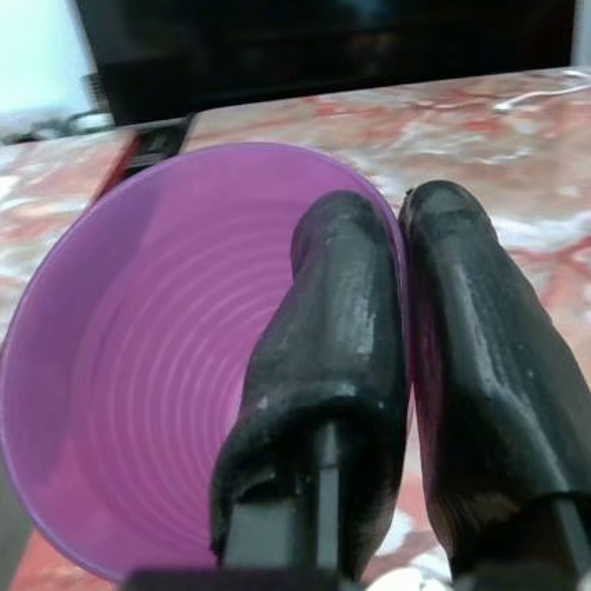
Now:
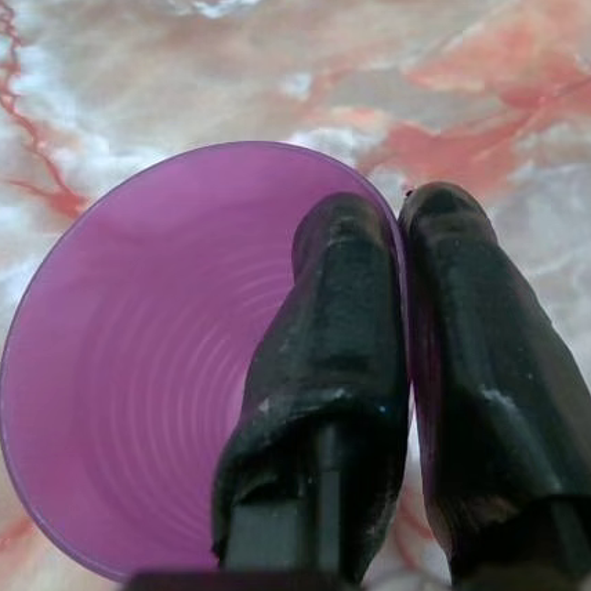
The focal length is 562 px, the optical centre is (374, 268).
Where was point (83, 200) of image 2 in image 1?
hidden
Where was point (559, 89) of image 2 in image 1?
out of view
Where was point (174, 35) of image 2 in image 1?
[474, 171]
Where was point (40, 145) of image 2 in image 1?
hidden
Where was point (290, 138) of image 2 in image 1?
[586, 210]
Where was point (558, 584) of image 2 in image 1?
on the gripper
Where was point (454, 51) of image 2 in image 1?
out of view
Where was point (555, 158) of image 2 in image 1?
out of view
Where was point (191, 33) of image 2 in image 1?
[485, 171]
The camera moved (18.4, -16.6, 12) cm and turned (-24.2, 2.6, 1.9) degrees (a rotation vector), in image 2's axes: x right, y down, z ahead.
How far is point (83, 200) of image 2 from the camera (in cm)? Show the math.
In image 1: hidden, so can't triangulate
Depth ≈ 25.6 cm
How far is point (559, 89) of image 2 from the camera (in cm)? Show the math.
In image 1: out of view, so can't triangulate
Depth ≈ 27.4 cm
